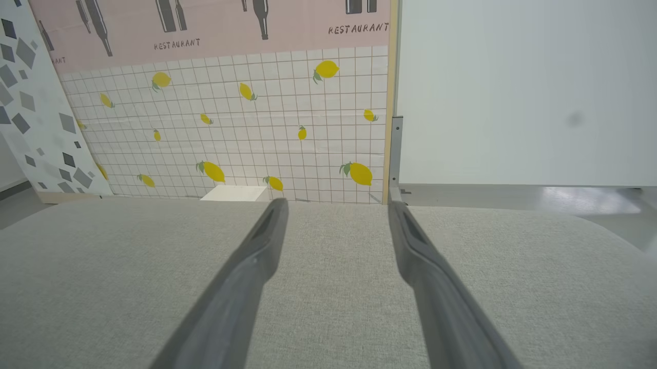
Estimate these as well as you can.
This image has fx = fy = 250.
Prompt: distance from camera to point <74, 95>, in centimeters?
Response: roughly 93.8 cm

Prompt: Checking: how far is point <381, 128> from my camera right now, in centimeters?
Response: roughly 82.3 cm

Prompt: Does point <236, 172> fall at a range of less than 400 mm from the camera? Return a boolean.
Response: false

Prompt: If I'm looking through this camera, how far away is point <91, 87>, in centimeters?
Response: roughly 91.3 cm

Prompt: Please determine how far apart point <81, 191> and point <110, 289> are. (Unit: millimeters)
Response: roughly 1291 mm

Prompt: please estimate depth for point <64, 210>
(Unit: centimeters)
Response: roughly 47.2 cm

